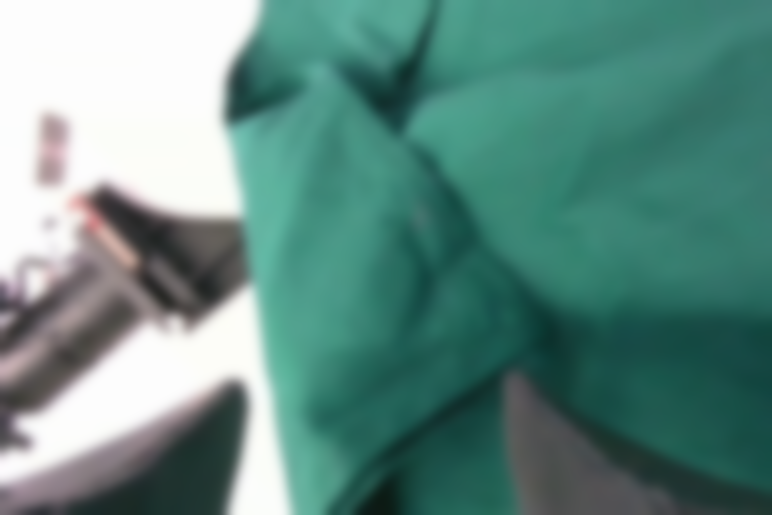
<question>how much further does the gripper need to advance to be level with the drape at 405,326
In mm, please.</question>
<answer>21 mm.</answer>
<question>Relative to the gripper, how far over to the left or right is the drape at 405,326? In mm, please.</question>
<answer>Right 7 mm.</answer>
